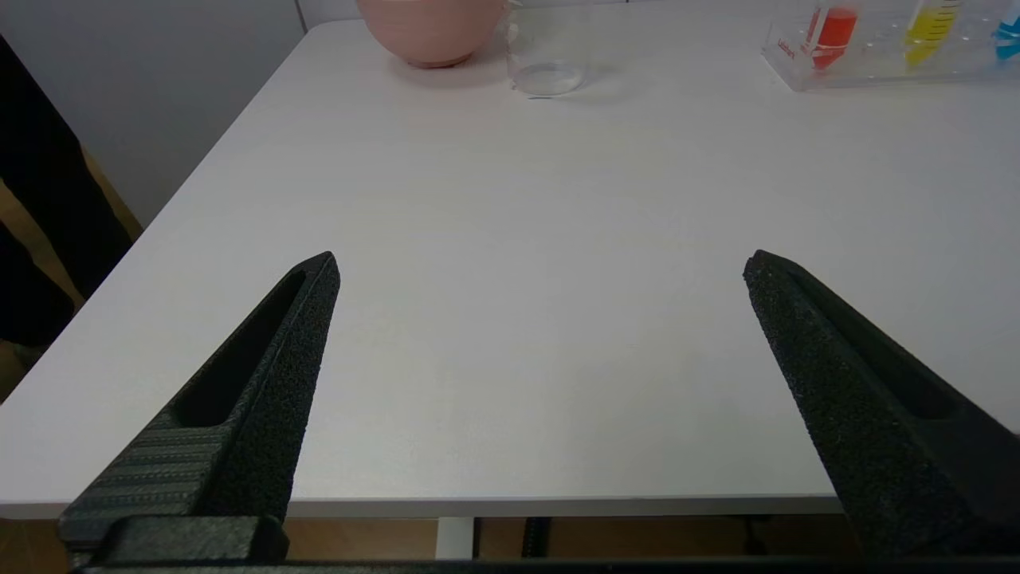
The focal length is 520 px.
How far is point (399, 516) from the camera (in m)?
0.218
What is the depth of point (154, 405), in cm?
25.3
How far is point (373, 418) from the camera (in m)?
0.240
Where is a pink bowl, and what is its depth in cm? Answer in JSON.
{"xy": [430, 30], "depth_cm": 46.3}
